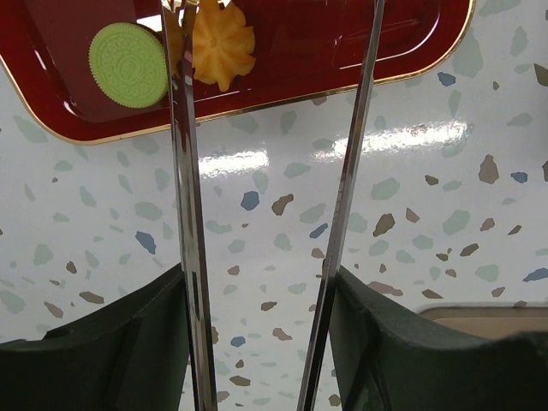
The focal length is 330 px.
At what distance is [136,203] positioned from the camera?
0.780ft

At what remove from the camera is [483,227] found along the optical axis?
23.3cm

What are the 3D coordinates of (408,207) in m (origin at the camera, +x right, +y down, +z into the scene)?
(0.089, 0.000, 0.229)

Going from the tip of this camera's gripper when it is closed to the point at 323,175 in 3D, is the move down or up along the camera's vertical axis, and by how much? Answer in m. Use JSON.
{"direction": "up", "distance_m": 0.046}

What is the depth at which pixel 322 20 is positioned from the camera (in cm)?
17.6

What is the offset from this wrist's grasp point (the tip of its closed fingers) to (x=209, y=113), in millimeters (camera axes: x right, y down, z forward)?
(-31, -77, 38)

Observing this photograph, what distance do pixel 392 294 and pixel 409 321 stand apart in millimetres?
202

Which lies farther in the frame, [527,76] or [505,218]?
[505,218]

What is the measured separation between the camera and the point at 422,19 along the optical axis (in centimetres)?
17.3

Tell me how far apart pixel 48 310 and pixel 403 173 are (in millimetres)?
319

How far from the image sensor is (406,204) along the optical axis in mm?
227

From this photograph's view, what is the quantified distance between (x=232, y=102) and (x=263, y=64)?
0.090 ft

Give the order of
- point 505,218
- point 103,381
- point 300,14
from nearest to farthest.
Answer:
point 103,381, point 300,14, point 505,218

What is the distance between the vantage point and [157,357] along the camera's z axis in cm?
9.3

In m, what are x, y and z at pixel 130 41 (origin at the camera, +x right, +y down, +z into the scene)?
(-0.079, -0.089, 0.176)

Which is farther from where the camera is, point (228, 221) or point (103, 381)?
point (228, 221)

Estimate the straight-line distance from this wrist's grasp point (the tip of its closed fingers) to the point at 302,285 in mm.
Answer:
127

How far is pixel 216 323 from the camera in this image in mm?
292

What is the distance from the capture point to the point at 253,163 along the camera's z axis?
219 millimetres

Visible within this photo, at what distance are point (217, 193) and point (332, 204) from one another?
0.262 ft

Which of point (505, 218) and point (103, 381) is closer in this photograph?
point (103, 381)

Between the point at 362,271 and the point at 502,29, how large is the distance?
17.3cm

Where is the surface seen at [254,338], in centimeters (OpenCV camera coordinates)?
(-2.2, 11.7, 29.9)

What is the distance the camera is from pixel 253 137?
21.0 cm

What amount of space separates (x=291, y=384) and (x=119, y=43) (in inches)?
12.58

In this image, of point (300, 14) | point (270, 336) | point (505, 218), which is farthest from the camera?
point (270, 336)

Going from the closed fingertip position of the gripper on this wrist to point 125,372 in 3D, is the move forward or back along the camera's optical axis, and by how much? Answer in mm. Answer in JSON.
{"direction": "back", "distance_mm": 75}
